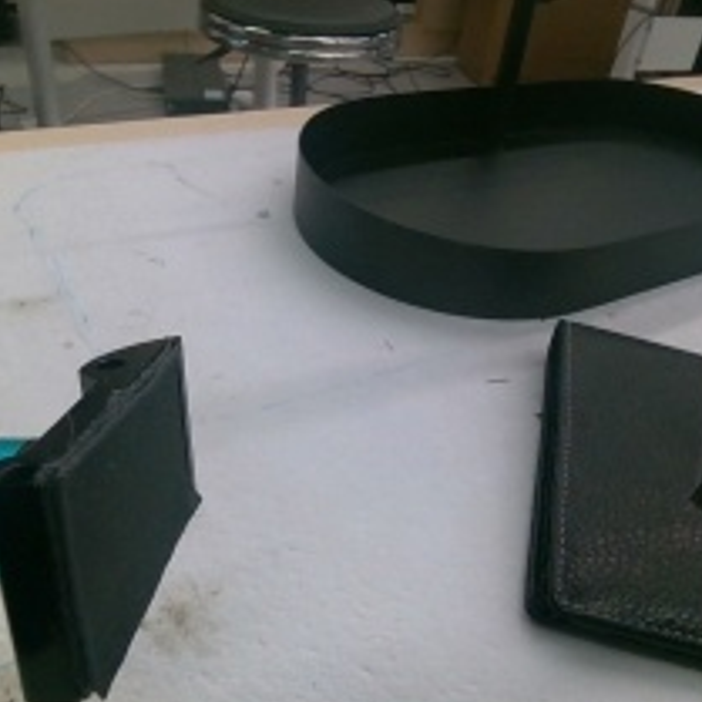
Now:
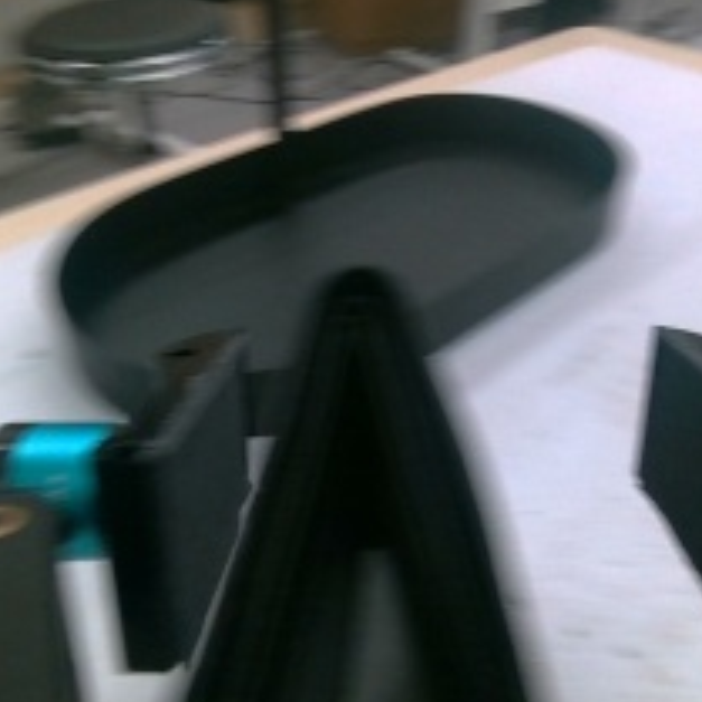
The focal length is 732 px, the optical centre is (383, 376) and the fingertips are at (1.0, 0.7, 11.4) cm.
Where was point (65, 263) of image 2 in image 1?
[302, 139]
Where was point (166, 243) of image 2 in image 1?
[378, 152]
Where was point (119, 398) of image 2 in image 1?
[336, 265]
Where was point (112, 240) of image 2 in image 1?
[347, 130]
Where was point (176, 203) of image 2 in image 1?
[397, 118]
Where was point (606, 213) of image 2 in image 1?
out of view
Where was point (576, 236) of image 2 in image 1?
out of view
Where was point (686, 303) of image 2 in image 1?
out of view
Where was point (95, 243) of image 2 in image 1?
[329, 129]
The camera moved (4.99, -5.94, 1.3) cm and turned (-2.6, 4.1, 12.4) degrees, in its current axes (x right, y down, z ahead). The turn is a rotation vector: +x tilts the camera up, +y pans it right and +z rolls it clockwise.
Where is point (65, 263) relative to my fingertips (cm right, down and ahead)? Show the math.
In image 1: (302, 139)
Lens distortion: small
Corrected for the turn = (302, 139) rotated by (2.6, -4.1, -12.4) degrees = (193, 128)
Disparity in y = 128 − 263 = -135 px
Pixels from centre = 128 − 376 = -248 px
Depth = (focal length × move down − pixels from centre × move ahead) ÷ disparity = (732 × (-5.94) − (-248) × 1.3) ÷ (-135) = (-4348.08 − (-322.4)) ÷ (-135) = -4025.68 ÷ (-135) = 29.8 cm
Right of the camera = (x − centre x) × depth ÷ focal length = (65 − 383) × 29.8 ÷ 732 = -12.9 cm
Down from the camera = (y − centre y) × depth ÷ focal length = (263 − 376) × 29.8 ÷ 732 = -4.6 cm
Offset = (right, down, depth) − fingertips = (-12.9, -4.6, 29.8) − (1.0, 0.7, 11.4) = (-13.9, -5.3, 18.4) cm
Is that point where the fingertips would close? no
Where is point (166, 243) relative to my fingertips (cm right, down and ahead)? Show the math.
In image 1: (378, 152)
Lens distortion: small
Corrected for the turn = (378, 152) rotated by (2.6, -4.1, -12.4) degrees = (273, 126)
Disparity in y = 126 − 243 = -117 px
Pixels from centre = 126 − 376 = -250 px
Depth = (focal length × move down − pixels from centre × move ahead) ÷ disparity = (732 × (-5.94) − (-250) × 1.3) ÷ (-117) = (-4348.08 − (-325)) ÷ (-117) = -4023.08 ÷ (-117) = 34.4 cm
Right of the camera = (x − centre x) × depth ÷ focal length = (166 − 383) × 34.4 ÷ 732 = -10.2 cm
Down from the camera = (y − centre y) × depth ÷ focal length = (243 − 376) × 34.4 ÷ 732 = -6.3 cm
Offset = (right, down, depth) − fingertips = (-10.2, -6.3, 34.4) − (1.0, 0.7, 11.4) = (-11.2, -7.0, 23.0) cm
Is that point where the fingertips would close? no
